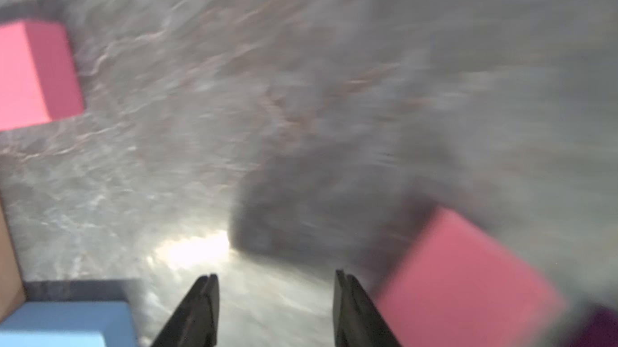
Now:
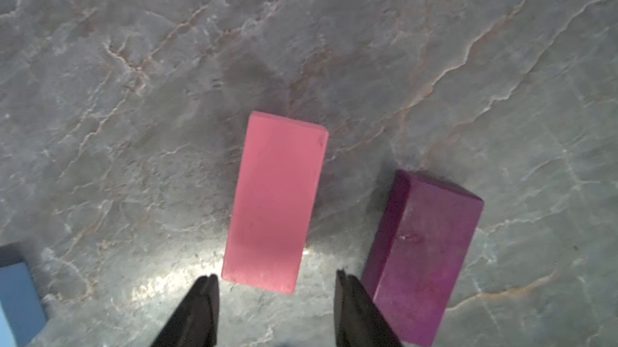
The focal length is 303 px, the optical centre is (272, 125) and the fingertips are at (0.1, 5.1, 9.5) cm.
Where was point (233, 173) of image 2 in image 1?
[381, 264]
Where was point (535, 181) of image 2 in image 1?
out of view
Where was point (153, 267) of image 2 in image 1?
[264, 338]
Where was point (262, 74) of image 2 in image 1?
[445, 157]
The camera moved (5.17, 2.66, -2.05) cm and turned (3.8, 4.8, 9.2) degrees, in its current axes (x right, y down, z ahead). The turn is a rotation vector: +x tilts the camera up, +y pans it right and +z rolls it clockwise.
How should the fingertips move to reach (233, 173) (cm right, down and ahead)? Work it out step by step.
Match in image 1: (381, 264)
Lens distortion: small
Corrected for the turn = (381, 264) rotated by (-3.8, -4.8, -9.2) degrees = (378, 267)
Disparity in x = 378 - 233 = 145 px
Pixels from centre = 378 - 272 = 106 px
Depth = (focal length * move right - pixels from centre * move ahead) / disparity = (303 * 5.17 - 106 * (-2.05)) / 145 = (1566.51 - (-217.3)) / 145 = 1783.81 / 145 = 12.3 cm
Right of the camera = (x - centre x) * depth / focal length = (233 - 272) * 12.3 / 303 = -1.6 cm
Down from the camera = (y - centre y) * depth / focal length = (173 - 125) * 12.3 / 303 = 1.9 cm
Offset = (right, down, depth) - fingertips = (-1.6, 1.9, 12.3) - (0.1, 5.1, 9.5) = (-1.7, -3.2, 2.8) cm
Between the fingers? no
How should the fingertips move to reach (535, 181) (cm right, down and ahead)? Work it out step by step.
Match in image 1: out of view, so can't triangulate
Estimated depth ≈ 12.5 cm
Right of the camera = (x - centre x) * depth / focal length = (535 - 272) * 12.5 / 303 = 10.8 cm
Down from the camera = (y - centre y) * depth / focal length = (181 - 125) * 12.5 / 303 = 2.3 cm
Offset = (right, down, depth) - fingertips = (10.8, 2.3, 12.5) - (0.1, 5.1, 9.5) = (10.7, -2.8, 3.0) cm
Between the fingers? no
